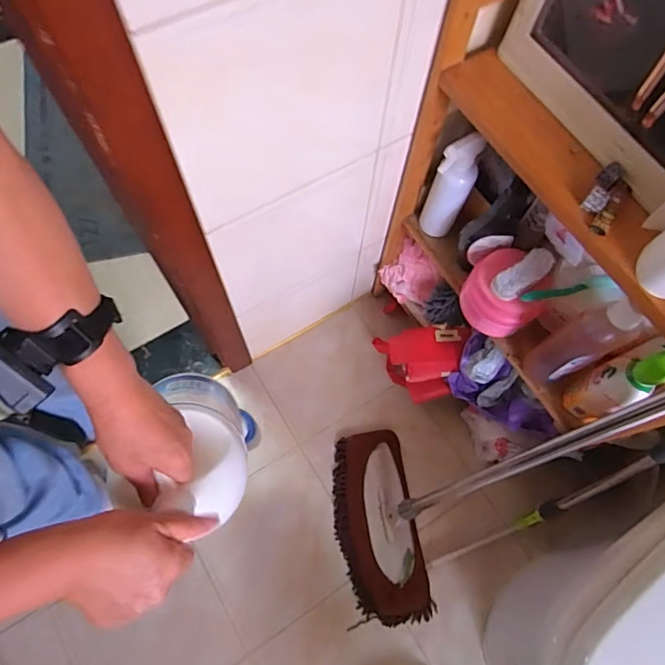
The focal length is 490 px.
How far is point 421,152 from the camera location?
783mm

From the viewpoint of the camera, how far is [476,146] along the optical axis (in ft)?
2.42

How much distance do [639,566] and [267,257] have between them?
2.402ft

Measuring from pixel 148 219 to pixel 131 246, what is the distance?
0.73m

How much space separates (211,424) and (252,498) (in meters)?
0.62

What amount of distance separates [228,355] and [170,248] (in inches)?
19.62

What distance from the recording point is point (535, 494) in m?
1.05

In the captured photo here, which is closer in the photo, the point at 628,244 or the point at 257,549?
the point at 628,244

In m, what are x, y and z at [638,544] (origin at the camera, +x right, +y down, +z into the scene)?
(0.474, 0.328, 0.758)

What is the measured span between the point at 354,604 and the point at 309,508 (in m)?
0.21

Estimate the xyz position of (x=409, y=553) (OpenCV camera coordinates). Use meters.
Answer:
(0.163, 0.468, 1.039)

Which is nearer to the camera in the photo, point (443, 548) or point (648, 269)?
point (648, 269)

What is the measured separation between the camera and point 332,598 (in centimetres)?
103.5

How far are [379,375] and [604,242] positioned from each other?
0.69 m

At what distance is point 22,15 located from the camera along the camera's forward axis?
1.189 feet

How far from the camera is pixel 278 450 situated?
44.56 inches

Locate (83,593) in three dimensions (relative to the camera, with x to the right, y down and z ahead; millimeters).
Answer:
(-190, 200, 375)

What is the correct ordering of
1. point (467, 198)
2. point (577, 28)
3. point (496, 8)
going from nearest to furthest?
point (577, 28), point (496, 8), point (467, 198)

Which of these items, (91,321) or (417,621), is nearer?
(91,321)

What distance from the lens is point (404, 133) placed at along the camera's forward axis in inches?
28.94

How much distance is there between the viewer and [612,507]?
107.1 cm

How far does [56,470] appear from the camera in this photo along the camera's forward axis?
0.84m

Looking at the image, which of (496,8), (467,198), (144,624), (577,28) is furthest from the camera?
(144,624)
